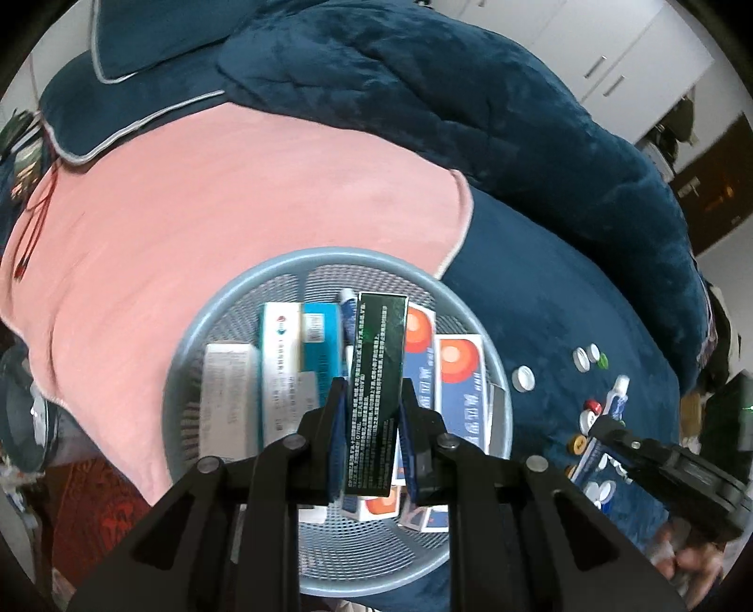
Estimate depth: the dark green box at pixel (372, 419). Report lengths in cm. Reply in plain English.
The dark green box at pixel (372, 419) lies at roughly 10.3 cm from the camera.
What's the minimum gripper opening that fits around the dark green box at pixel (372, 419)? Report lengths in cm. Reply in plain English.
The physical width of the dark green box at pixel (372, 419) comes out to 1.9 cm.
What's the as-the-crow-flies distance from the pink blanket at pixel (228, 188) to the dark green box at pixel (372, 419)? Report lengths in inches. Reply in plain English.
From the pink blanket at pixel (228, 188) to the dark green box at pixel (372, 419) it is 12.5 in.
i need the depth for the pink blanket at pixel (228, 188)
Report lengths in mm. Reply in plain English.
Measured from the camera, the pink blanket at pixel (228, 188) is 289 mm away.
